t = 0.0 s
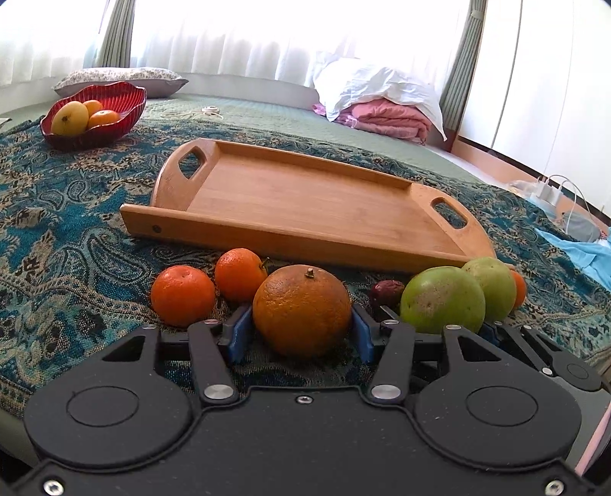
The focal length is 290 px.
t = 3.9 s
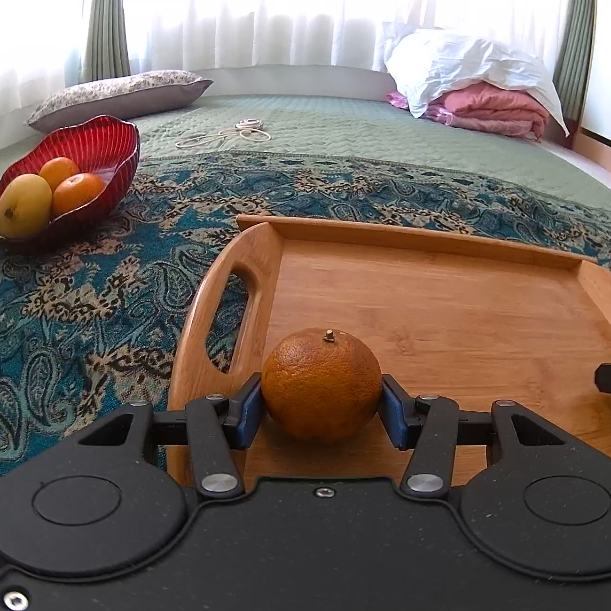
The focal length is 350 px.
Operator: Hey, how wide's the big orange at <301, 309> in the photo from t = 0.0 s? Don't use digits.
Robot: Five centimetres
